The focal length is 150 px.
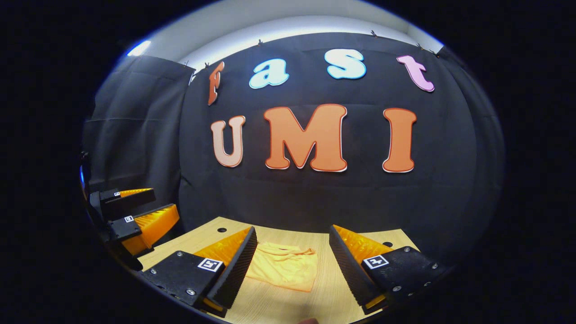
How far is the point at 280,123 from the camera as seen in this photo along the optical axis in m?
0.586

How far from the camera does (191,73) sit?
693mm

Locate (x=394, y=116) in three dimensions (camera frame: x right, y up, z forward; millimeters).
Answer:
(428, 227, 438)

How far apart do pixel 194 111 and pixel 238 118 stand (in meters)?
0.367

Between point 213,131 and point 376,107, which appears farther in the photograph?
point 213,131

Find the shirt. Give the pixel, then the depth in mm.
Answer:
[283,265], 391 mm

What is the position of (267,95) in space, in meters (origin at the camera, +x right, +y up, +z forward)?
(-0.101, 0.367, 0.585)

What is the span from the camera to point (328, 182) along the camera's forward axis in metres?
0.579

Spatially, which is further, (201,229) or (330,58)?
(201,229)

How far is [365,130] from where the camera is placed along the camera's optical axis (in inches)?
19.38

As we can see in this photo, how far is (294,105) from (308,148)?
21.5cm

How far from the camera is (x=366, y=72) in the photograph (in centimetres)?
43.7

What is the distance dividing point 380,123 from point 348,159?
21.5 centimetres

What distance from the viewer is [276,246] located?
52.4cm

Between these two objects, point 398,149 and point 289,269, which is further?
point 398,149

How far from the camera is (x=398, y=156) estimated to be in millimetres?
466

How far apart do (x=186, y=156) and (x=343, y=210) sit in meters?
0.961

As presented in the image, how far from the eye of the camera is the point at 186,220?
2.372 ft
